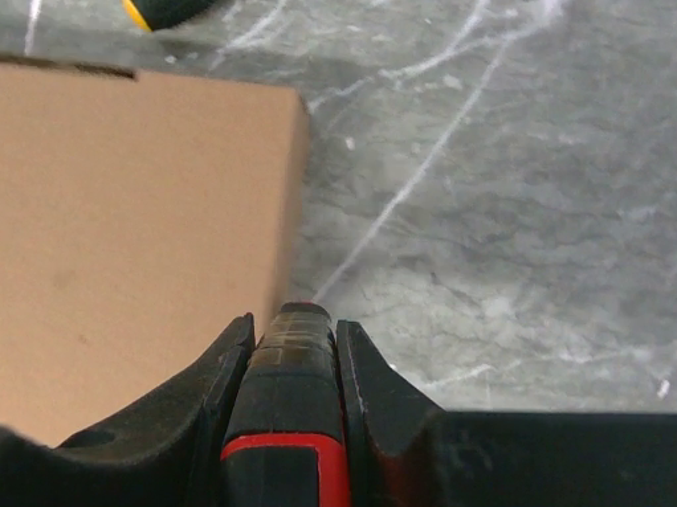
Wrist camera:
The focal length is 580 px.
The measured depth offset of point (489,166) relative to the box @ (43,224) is 5.8 cm.
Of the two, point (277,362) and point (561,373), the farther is point (561,373).
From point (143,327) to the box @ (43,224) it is 5.4 cm.
